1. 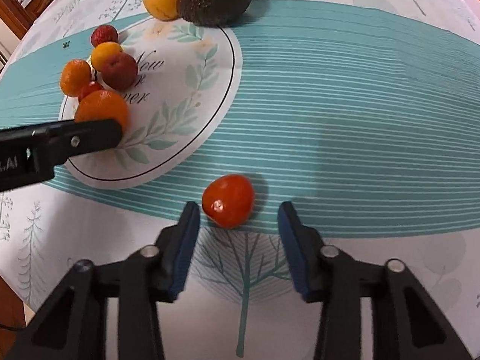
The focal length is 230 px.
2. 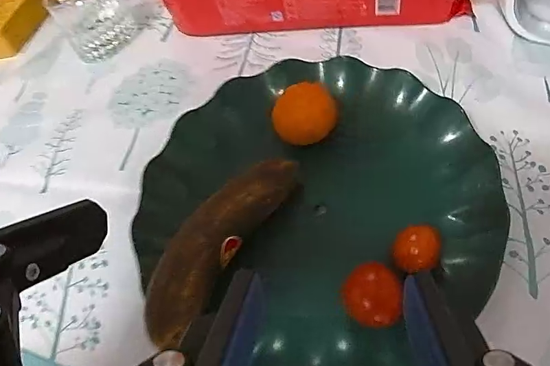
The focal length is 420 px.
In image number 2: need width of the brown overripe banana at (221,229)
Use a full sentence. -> The real-world width of the brown overripe banana at (221,229) is close to 0.038 m.
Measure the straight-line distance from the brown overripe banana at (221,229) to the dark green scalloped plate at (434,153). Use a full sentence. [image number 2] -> The distance of the brown overripe banana at (221,229) from the dark green scalloped plate at (434,153) is about 0.150 m.
